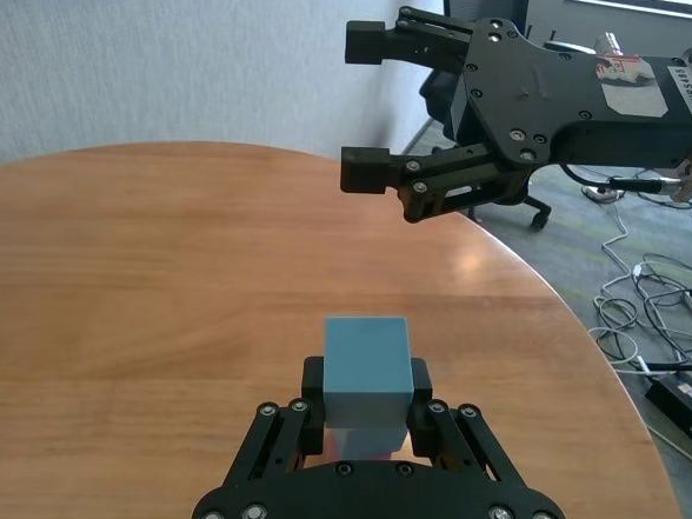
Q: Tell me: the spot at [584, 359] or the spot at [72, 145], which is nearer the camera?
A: the spot at [584, 359]
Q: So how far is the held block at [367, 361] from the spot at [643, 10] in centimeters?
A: 316.6 centimetres
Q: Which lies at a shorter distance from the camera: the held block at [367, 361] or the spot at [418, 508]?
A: the spot at [418, 508]
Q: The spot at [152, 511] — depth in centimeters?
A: 21.2 centimetres
